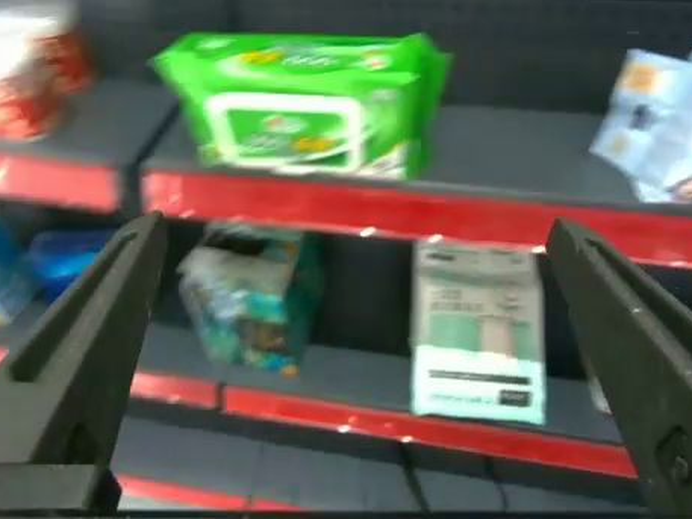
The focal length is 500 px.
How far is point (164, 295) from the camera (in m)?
0.82
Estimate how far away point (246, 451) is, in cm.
97.0
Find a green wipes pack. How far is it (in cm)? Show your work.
Pixel: (300, 103)
Edge pixels: (185, 106), (436, 106)
Size in the image = 436 - 185 = 251 px
Physical size: about 19.3 cm
Depth = focal length * physical size / size in the image = 500 * 19.3 / 251 = 38.4 cm
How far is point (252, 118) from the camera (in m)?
0.37
